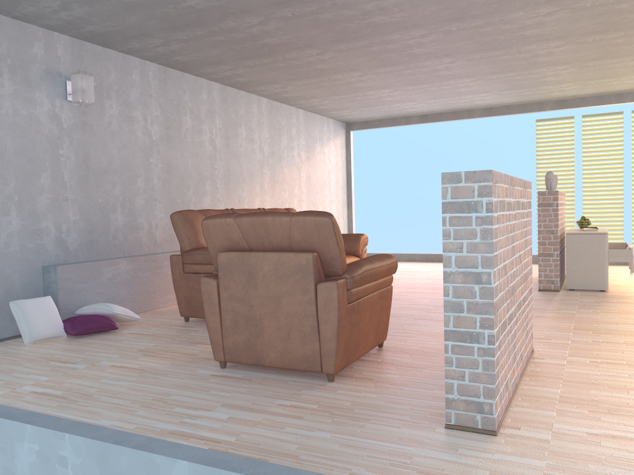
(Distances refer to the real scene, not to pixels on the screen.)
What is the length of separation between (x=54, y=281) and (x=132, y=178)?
1346 millimetres

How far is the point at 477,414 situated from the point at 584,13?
148 inches

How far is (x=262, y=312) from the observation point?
3027 millimetres

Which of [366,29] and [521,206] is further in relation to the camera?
[366,29]

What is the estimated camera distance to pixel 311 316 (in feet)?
9.49

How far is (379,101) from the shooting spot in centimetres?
790

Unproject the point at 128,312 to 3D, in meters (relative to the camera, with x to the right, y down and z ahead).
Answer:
(-1.57, 0.63, 4.57)

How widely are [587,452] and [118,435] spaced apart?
1.70m

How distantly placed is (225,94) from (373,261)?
13.6 feet

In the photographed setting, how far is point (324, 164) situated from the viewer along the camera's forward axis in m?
9.07

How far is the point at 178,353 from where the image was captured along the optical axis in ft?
11.9

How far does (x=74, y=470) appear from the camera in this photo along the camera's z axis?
1978 millimetres

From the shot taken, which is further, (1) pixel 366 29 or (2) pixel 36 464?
(1) pixel 366 29

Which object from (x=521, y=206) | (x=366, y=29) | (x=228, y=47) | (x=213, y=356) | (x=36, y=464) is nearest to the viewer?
(x=36, y=464)

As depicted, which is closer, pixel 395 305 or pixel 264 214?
pixel 264 214

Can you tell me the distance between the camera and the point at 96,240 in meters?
4.95

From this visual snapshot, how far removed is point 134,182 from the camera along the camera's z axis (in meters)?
5.35

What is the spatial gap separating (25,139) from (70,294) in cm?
128

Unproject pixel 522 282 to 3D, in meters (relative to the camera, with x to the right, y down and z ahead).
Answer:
(1.12, 0.24, 2.98)

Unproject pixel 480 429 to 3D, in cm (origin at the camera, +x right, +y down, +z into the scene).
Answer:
(66, 77, 221)

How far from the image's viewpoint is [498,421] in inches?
88.1

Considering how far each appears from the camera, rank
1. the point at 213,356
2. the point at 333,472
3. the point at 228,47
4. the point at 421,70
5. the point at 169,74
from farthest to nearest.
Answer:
1. the point at 421,70
2. the point at 169,74
3. the point at 228,47
4. the point at 213,356
5. the point at 333,472

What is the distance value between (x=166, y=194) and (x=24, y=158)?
1.60m
